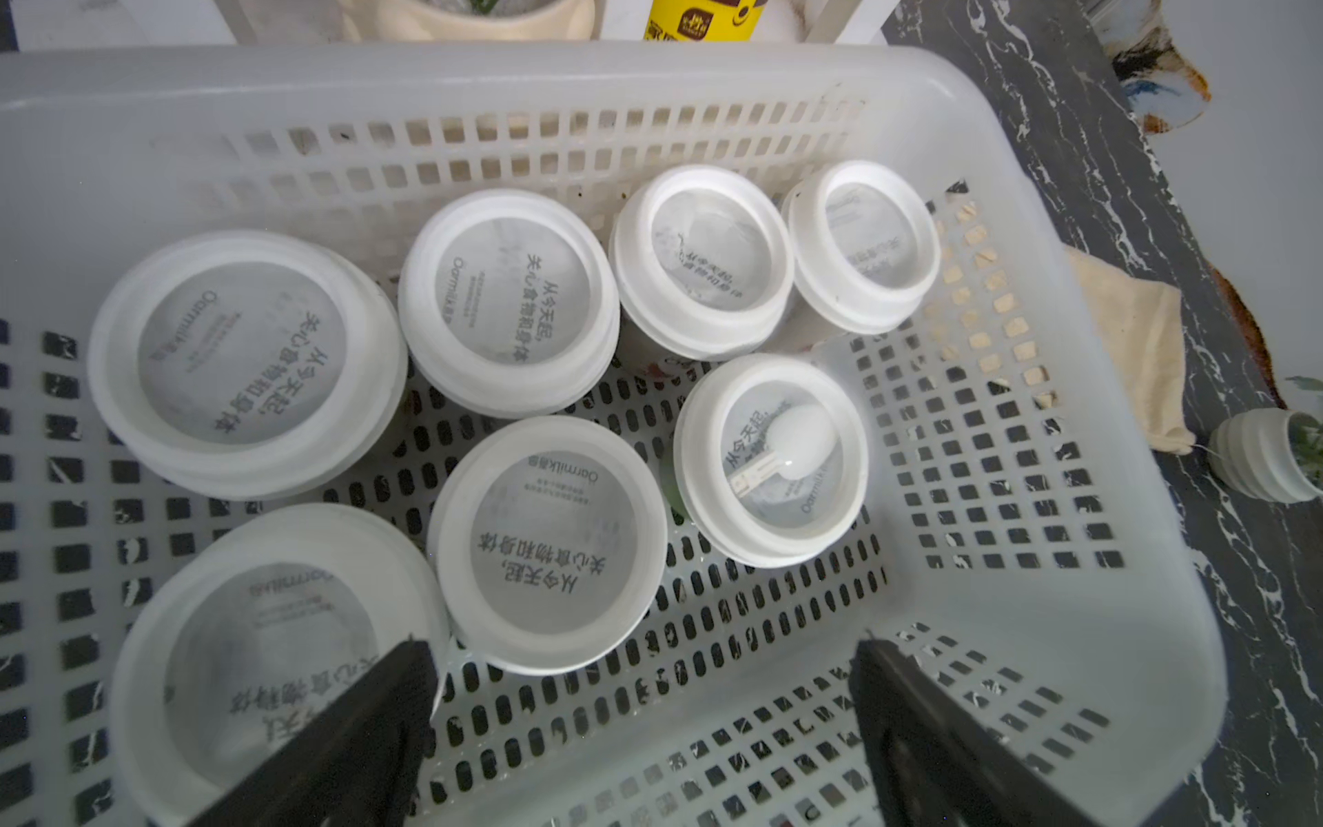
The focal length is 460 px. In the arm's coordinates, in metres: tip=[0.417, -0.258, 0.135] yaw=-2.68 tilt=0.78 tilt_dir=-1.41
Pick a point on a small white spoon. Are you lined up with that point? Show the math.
Small white spoon: pixel (796, 444)
Spot straight below the gripper: (608, 630)
Offset right in the picture ≈ 0.068 m
Offset up in the picture ≈ 0.054 m
Picture right, in the arm's axes = (cos(yaw), sin(yaw)) = (cos(-2.68), sin(-2.68)) = (-0.895, -0.445)
Picture up, in the arm's axes = (-sin(yaw), cos(yaw)) = (0.445, -0.895)
Move = offset right × picture right + offset up × picture up = 0.068 × (-0.895, -0.445) + 0.054 × (0.445, -0.895) = (-0.037, -0.079) m
Goal = tip + move = (0.417, -0.258) + (-0.037, -0.079) = (0.380, -0.337) m
Distance to move = √((-0.037)² + (-0.079)²) = 0.087 m
Lined up (within 0.02 m)? 0.087 ≥ 0.02, so no
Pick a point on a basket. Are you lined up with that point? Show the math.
Basket: pixel (1074, 400)
Spot straight below the gripper: (608, 630)
Offset right in the picture ≈ 0.184 m
Offset up in the picture ≈ 0.073 m
Picture right, in the arm's axes = (cos(yaw), sin(yaw)) = (cos(-2.68), sin(-2.68)) = (-0.895, -0.445)
Picture up, in the arm's axes = (-sin(yaw), cos(yaw)) = (0.445, -0.895)
Move = offset right × picture right + offset up × picture up = 0.184 × (-0.895, -0.445) + 0.073 × (0.445, -0.895) = (-0.132, -0.147) m
Goal = tip + move = (0.417, -0.258) + (-0.132, -0.147) = (0.285, -0.405) m
Distance to move = √((-0.132)² + (-0.147)²) = 0.198 m
Lined up (within 0.02 m)? 0.198 ≥ 0.02, so no
